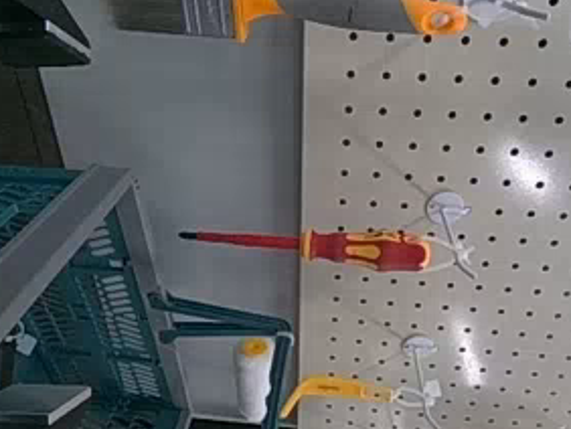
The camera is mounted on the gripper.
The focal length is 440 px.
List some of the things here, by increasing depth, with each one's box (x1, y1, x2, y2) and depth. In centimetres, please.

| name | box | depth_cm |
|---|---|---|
| red yellow screwdriver | [180, 231, 454, 271] | 33.9 |
| metal pegboard hook | [425, 190, 478, 279] | 40.7 |
| white paint roller | [235, 338, 273, 423] | 41.6 |
| yellow hook tool | [279, 376, 397, 419] | 44.6 |

